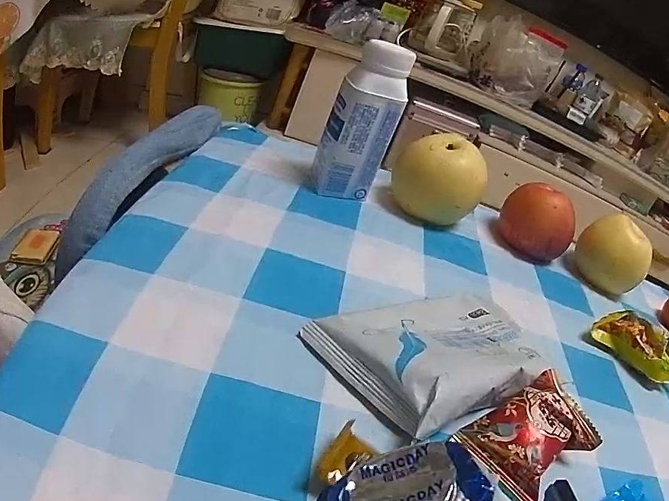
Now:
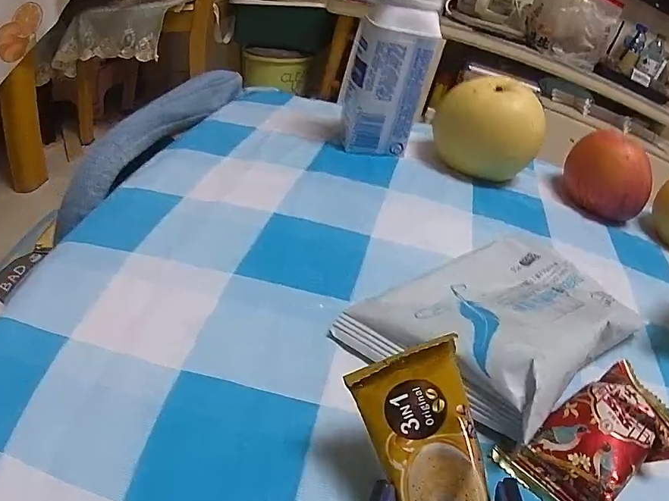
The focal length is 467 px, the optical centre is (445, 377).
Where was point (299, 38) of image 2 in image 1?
[255, 63]
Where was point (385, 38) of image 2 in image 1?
[362, 100]
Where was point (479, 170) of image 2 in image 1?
[429, 215]
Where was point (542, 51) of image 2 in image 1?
[484, 89]
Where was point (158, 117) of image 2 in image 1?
[156, 150]
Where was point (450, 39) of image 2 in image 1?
hidden
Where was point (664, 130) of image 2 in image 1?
[594, 166]
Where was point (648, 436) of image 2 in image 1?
[566, 433]
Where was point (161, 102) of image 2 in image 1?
[158, 135]
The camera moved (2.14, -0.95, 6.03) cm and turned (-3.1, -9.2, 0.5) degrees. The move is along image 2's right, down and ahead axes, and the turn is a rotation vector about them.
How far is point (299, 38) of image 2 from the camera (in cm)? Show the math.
Same point in image 1: (255, 63)
Lens distortion: too large to triangulate
Depth by eye ≈ 103.3 cm
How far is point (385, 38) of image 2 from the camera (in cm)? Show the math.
Same point in image 1: (362, 100)
Lens distortion: too large to triangulate
Depth by eye ≈ 23.4 cm
